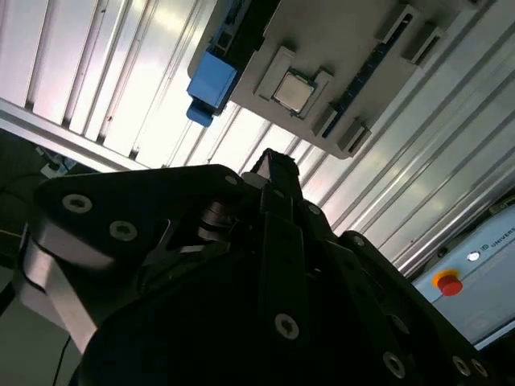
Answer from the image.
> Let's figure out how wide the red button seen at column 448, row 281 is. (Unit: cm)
Best guess: 3.2 centimeters.
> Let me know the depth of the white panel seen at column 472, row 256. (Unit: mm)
I'd say 425 millimeters.
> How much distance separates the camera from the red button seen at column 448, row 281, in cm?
The red button seen at column 448, row 281 sits about 43.0 centimeters away.
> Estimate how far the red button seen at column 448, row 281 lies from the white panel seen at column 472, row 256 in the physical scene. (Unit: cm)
Roughly 4.6 centimeters in a straight line.
